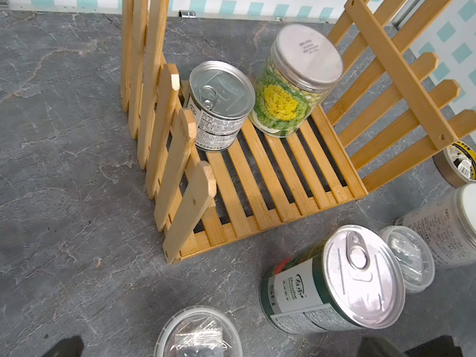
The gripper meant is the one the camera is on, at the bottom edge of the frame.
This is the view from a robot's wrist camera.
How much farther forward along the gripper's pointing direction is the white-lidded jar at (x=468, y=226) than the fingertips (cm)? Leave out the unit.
21.0
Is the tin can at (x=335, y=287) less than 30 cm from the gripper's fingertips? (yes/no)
Yes.
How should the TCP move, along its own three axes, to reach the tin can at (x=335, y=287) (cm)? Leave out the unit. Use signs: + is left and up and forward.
[-8.8, -6.9, 10.0]
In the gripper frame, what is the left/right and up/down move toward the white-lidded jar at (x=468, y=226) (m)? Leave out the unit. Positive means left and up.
[-0.281, -0.091]
